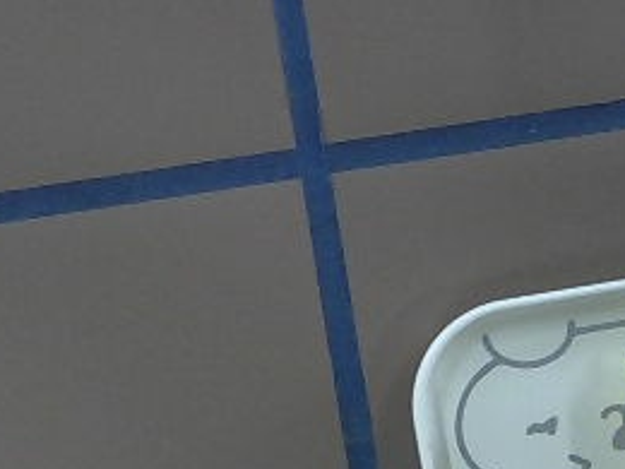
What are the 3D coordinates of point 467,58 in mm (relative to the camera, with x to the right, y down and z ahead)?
(51, -58, 372)

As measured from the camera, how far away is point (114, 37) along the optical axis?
359 millimetres

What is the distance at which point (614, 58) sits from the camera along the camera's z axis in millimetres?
377

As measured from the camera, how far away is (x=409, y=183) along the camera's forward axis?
14.53 inches

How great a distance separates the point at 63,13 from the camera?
1.171 ft

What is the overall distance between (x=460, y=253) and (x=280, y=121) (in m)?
0.074

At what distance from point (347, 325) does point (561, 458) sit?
0.273ft

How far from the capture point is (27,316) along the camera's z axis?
354 mm

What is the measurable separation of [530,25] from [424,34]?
0.118 feet

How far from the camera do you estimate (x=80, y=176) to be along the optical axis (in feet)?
1.171

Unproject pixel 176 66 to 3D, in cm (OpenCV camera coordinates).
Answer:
(-4.4, -5.5, 36.1)

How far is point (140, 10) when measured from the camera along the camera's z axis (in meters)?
0.360

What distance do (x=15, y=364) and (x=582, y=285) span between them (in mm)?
187

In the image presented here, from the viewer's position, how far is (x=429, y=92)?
1.214ft

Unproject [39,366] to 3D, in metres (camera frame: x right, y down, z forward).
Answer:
(-0.087, 0.042, 0.355)

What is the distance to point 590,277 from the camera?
376mm

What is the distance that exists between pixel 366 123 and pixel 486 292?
0.068 m

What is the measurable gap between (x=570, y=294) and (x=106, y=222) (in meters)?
0.151
